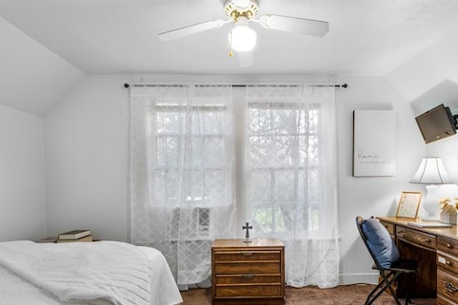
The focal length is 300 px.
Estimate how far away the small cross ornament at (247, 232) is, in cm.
306.8
